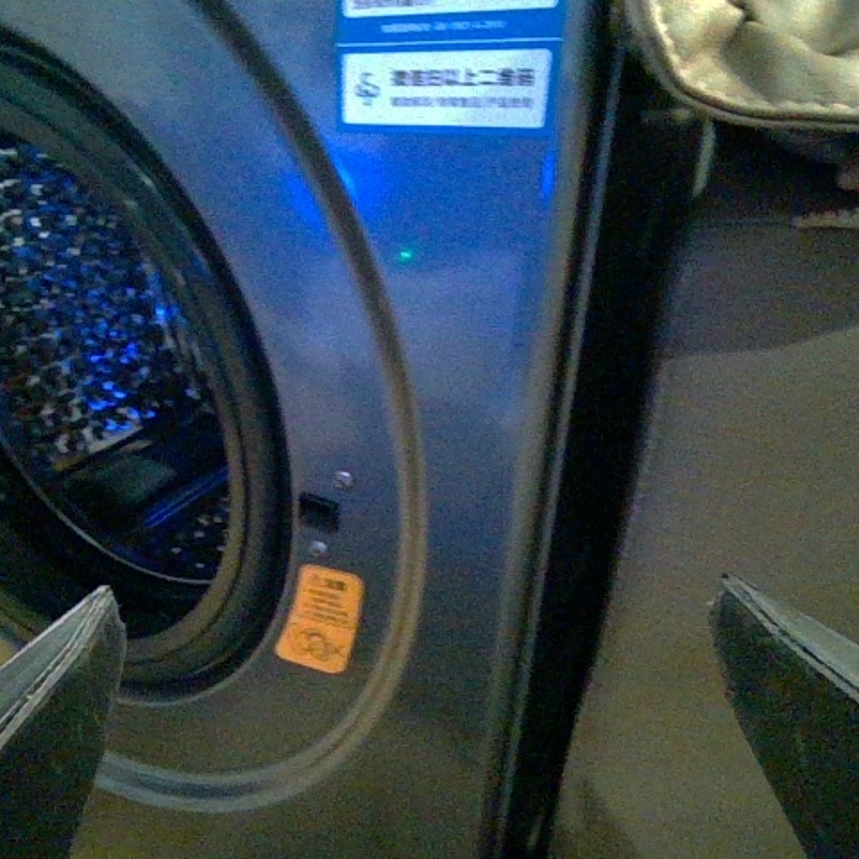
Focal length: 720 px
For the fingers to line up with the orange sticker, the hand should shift 18 mm to the left.
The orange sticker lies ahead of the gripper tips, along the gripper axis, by 166 mm.
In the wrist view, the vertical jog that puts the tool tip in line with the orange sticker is 166 mm down.
